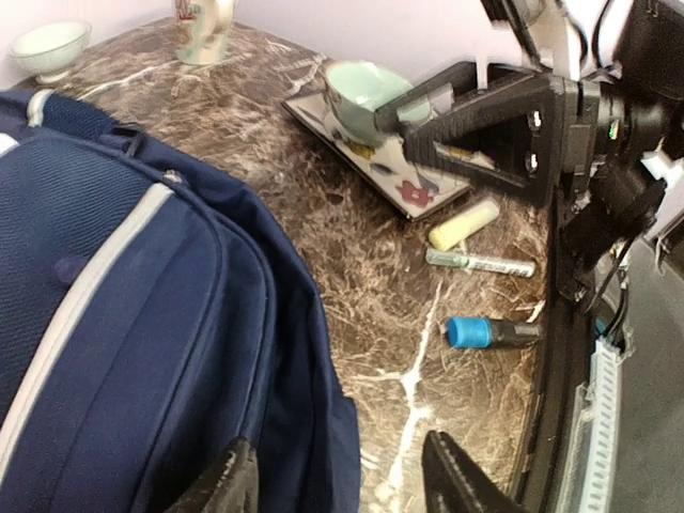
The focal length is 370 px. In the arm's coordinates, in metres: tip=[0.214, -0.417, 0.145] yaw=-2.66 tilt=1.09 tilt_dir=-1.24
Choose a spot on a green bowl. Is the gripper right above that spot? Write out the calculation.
Green bowl: pixel (359, 86)
Spot straight below the gripper: (279, 475)
Error right in the picture ~ 0.050 m
Error up in the picture ~ 0.372 m
Picture right, in the arm's axes = (cos(yaw), sin(yaw)) = (cos(-2.66), sin(-2.66)) = (-0.886, -0.463)
Picture up, in the arm's axes = (-sin(yaw), cos(yaw)) = (0.463, -0.886)
Move = error right * picture right + error up * picture up = 0.050 * (-0.886, -0.463) + 0.372 * (0.463, -0.886) = (0.128, -0.353) m
Target = tip + move = (0.214, -0.417) + (0.128, -0.353) = (0.342, -0.770) m
Length of the move = sqrt(0.128**2 + (-0.353)**2) = 0.375 m
Lined up (within 0.02 m)? 0.375 >= 0.02, so no
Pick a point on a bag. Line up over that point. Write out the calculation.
Bag: pixel (165, 330)
Spot straight below the gripper: (279, 475)
Error right in the picture ~ -0.060 m
Error up in the picture ~ 0.041 m
Picture right, in the arm's axes = (cos(yaw), sin(yaw)) = (cos(-2.66), sin(-2.66)) = (-0.886, -0.463)
Picture up, in the arm's axes = (-sin(yaw), cos(yaw)) = (0.463, -0.886)
Move = error right * picture right + error up * picture up = -0.060 * (-0.886, -0.463) + 0.041 * (0.463, -0.886) = (0.072, -0.009) m
Target = tip + move = (0.214, -0.417) + (0.072, -0.009) = (0.286, -0.426) m
Length of the move = sqrt(0.072**2 + (-0.009)**2) = 0.073 m
Lined up before the move (within 0.02 m)? 0.073 >= 0.02, so no
